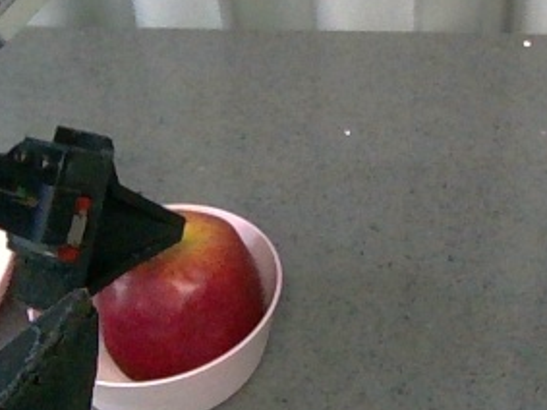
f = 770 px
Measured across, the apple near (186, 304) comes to 5.7 centimeters.
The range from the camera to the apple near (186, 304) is 34.5 centimeters.
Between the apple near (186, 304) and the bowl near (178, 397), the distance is 4.3 centimeters.
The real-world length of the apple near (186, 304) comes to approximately 8.0 centimeters.
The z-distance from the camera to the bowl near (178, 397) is 34.8 centimeters.
